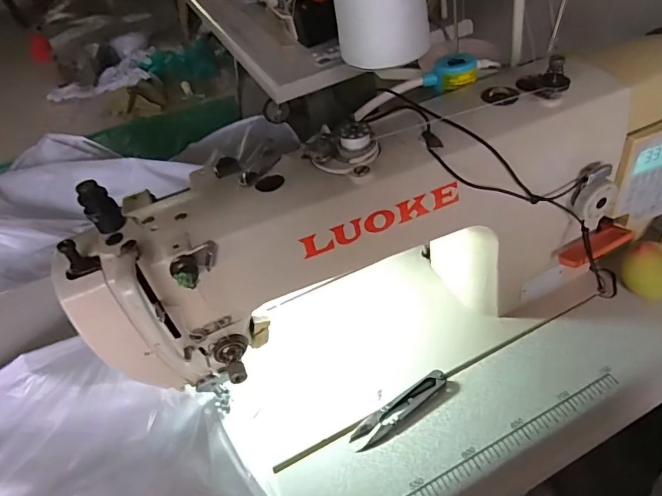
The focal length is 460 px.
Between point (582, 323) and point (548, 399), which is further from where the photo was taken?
point (582, 323)

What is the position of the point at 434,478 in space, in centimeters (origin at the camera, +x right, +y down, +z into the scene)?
(8.7, 19.1, 37.6)

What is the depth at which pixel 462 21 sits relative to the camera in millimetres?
1140

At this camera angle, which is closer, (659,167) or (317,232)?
(317,232)

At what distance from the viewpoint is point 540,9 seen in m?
0.66

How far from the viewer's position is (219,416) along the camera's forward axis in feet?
1.49

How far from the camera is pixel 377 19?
717 millimetres

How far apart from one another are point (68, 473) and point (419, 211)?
382 mm

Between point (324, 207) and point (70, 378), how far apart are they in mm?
329

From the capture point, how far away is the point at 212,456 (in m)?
0.41

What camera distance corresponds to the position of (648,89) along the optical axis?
0.42 m

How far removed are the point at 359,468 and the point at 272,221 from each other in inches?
9.06

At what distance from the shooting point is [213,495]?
0.39 m

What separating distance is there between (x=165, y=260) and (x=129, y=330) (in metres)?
0.06

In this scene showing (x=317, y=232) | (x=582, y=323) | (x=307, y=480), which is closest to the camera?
(x=317, y=232)

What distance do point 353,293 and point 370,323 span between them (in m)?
0.04

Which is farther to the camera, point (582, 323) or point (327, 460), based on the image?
point (582, 323)

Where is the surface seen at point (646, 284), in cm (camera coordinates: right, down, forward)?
(31.7, 3.7, 43.3)

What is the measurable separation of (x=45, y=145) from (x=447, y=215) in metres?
1.54

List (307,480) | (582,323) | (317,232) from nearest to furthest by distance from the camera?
(317,232) < (307,480) < (582,323)

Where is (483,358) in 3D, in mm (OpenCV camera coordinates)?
(151, 109, 442)

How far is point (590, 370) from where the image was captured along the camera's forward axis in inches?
16.15

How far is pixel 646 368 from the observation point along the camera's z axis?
1.327 feet
